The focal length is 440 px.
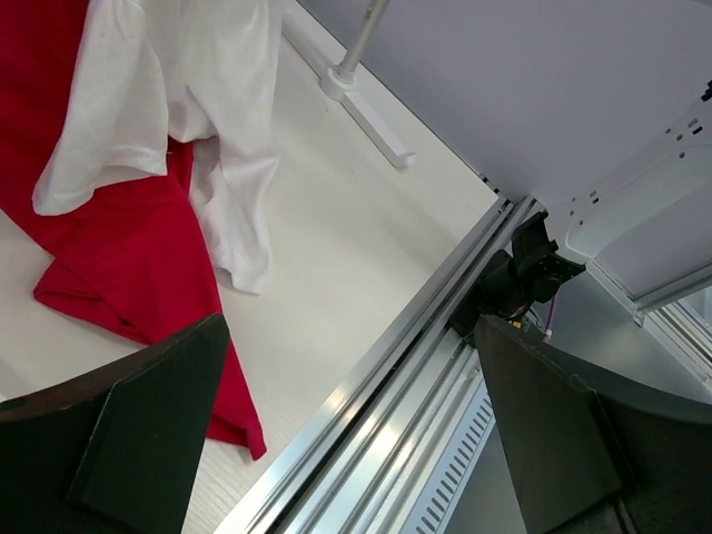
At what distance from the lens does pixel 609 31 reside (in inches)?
25.68

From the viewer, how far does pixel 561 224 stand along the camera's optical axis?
49.4 cm

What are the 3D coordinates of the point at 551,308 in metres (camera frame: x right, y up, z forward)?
(0.303, -0.059, 0.675)

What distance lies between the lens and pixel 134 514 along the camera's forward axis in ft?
0.289

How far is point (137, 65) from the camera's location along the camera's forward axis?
11.24 inches

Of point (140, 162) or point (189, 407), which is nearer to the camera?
point (189, 407)

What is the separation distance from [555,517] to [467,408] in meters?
0.447

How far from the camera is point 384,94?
2.605 feet

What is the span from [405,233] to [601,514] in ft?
1.836

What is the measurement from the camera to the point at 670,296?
77.4cm

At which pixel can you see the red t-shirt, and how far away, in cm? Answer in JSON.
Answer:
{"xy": [124, 256], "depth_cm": 40.1}

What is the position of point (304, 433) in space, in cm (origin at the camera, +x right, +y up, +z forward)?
(-5.1, -15.6, 41.4)

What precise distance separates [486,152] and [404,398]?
568mm

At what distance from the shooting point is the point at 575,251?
491 millimetres

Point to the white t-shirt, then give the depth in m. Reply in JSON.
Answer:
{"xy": [213, 78], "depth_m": 0.424}

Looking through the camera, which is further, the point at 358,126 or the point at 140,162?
the point at 358,126

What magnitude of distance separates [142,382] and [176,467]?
3.1 cm

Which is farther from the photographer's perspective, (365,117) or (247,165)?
(365,117)

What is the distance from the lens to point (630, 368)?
28.03 inches
